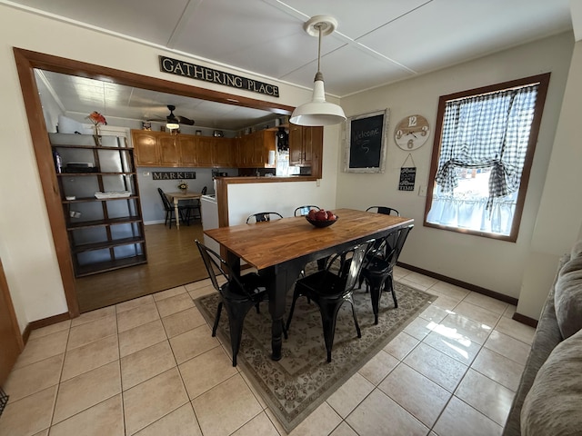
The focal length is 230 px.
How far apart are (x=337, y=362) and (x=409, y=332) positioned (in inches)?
29.3

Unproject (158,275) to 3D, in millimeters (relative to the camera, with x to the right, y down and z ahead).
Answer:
(-1715, 748, 3018)

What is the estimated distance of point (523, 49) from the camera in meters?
2.12

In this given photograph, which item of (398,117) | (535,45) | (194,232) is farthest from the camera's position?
(194,232)

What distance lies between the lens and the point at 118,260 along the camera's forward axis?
3426mm

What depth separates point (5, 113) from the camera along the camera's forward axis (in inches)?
66.1

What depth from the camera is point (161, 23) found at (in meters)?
1.85

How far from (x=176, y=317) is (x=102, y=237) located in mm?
2067

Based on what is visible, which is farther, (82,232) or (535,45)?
(82,232)

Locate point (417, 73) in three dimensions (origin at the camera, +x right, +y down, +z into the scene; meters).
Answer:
(1.51, -1.73, 2.78)

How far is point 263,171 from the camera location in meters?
6.11

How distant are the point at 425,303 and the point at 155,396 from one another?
2.41 m

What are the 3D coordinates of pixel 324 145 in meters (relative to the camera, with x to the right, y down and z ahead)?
(0.53, -1.16, 3.73)

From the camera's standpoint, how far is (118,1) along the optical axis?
1616mm

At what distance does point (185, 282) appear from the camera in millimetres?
2812

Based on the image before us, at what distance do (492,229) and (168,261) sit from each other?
13.7 feet

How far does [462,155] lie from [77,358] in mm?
3957

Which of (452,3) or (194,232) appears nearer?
(452,3)

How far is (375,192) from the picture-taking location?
3477 millimetres

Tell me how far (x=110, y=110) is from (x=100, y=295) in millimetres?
4066

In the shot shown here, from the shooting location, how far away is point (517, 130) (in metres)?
2.22

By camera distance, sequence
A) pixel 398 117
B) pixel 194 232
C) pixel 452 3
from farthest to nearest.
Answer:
pixel 194 232 → pixel 398 117 → pixel 452 3

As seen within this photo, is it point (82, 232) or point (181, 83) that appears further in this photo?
point (82, 232)
